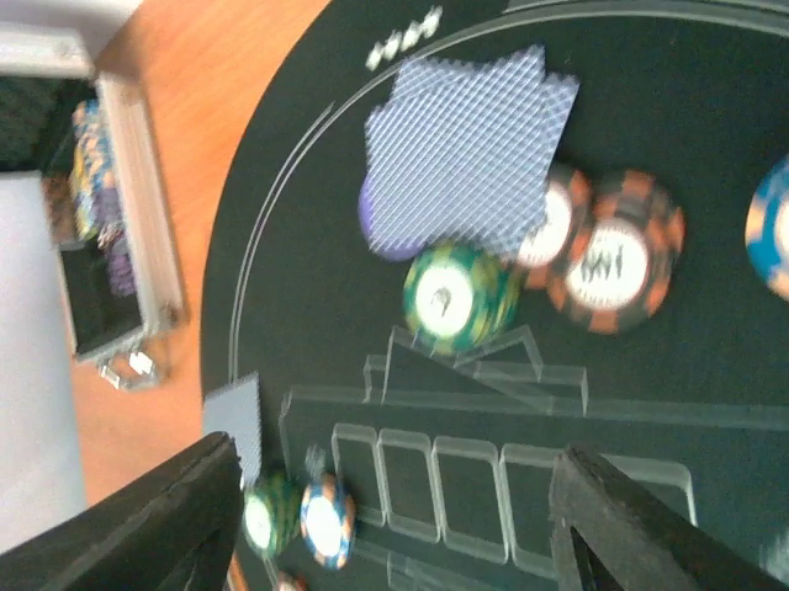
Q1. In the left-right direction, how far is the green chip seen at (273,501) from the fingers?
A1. left by 77mm

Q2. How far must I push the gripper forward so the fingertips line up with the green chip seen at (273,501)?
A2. approximately 135mm

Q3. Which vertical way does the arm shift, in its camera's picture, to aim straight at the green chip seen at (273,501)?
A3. down

